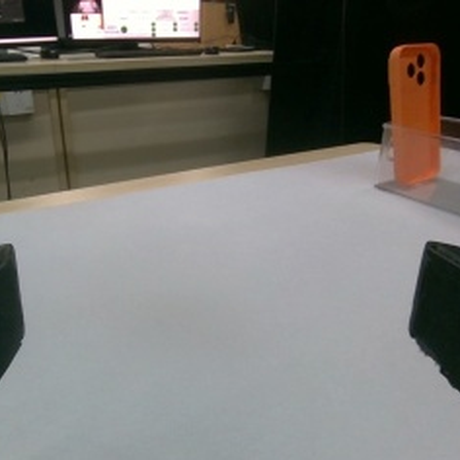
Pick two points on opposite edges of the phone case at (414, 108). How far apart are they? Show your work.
Real span ≈ 15.0 cm
Edges: (414, 45), (414, 184)
Span in the image = 184 − 45 = 139 px
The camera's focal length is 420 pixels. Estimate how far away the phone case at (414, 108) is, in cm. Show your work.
Distance from the camera = focal length × real span / span in the image = 420 × 15.0 / 139 = 45.3 cm
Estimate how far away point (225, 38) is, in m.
2.065
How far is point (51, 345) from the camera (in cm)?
24.4
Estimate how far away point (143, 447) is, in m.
0.185
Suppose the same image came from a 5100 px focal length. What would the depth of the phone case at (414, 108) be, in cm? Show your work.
Distance from the camera = focal length × real span / span in the image = 5100 × 15.0 / 139 = 550.4 cm
